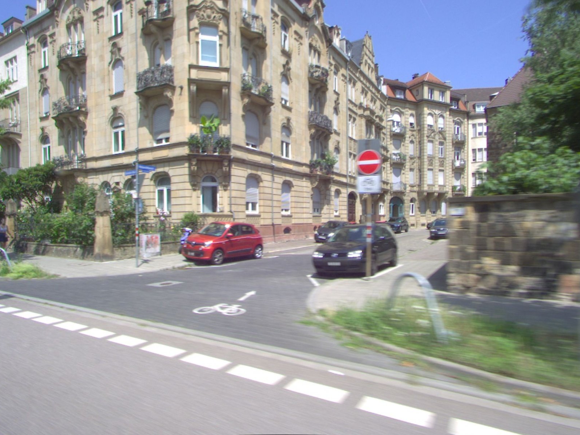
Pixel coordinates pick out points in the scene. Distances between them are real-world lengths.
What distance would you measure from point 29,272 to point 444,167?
1982 inches

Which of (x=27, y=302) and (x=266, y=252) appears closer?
(x=27, y=302)

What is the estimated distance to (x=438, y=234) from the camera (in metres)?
26.2

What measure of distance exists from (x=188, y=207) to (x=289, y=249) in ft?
19.2

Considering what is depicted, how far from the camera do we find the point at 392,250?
11673 mm

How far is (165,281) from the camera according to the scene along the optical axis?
9640 millimetres

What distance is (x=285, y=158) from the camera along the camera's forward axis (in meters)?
25.3

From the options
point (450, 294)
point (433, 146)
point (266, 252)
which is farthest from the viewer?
point (433, 146)

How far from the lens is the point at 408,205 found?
160 feet

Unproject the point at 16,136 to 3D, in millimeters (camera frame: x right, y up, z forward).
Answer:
(-22060, 6245, 28200)

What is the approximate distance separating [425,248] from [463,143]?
3926cm

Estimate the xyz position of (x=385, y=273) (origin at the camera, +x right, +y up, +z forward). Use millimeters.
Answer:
(2824, -1591, 10617)

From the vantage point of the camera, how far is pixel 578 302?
6.19 m

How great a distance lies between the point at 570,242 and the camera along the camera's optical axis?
6.25m

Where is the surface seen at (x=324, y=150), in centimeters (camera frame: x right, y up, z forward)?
(289, 541, 3011)

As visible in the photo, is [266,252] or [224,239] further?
[266,252]

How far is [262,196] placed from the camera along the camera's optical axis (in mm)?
22242

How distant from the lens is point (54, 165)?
23.7 meters

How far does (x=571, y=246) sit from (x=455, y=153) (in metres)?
55.1

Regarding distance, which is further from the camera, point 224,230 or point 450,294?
point 224,230

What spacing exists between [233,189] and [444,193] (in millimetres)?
39799

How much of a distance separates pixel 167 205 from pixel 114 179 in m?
5.05

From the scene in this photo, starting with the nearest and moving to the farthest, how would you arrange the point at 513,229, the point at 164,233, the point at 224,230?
the point at 513,229 → the point at 224,230 → the point at 164,233
